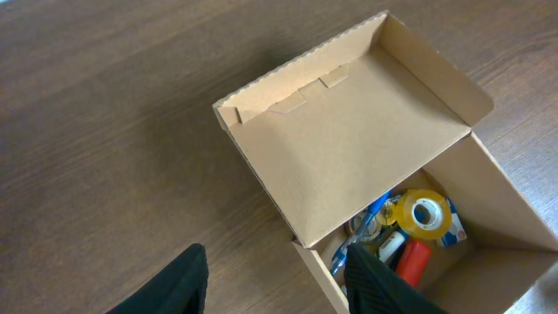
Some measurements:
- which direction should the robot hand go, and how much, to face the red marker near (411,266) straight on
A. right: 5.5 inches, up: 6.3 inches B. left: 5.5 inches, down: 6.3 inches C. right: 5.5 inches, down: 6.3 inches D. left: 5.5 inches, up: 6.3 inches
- C
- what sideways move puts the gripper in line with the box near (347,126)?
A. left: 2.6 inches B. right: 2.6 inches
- B
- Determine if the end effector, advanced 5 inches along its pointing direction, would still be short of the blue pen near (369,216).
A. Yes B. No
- A
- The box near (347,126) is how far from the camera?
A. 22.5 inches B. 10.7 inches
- B
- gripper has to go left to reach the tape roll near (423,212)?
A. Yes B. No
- B
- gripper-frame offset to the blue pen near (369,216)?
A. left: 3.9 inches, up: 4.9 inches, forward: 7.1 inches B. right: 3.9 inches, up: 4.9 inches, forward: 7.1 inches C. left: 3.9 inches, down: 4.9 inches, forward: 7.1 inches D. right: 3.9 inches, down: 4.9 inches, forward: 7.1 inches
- D
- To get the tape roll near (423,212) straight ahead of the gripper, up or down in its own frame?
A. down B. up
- A
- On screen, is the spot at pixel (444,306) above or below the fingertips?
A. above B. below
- B
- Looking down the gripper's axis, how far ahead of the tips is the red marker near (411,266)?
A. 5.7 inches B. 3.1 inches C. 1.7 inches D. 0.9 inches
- A
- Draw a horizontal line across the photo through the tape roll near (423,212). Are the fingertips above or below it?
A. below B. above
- A
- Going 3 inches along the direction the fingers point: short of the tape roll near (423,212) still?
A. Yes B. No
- A
